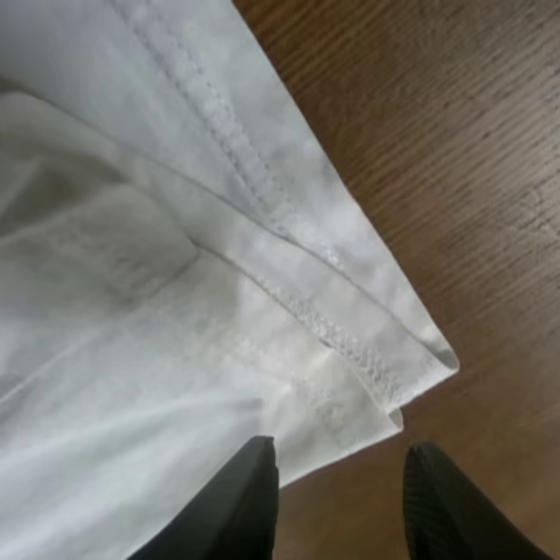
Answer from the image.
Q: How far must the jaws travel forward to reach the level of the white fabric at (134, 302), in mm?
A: Approx. 46 mm.
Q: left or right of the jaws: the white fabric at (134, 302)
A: Left, that's it.
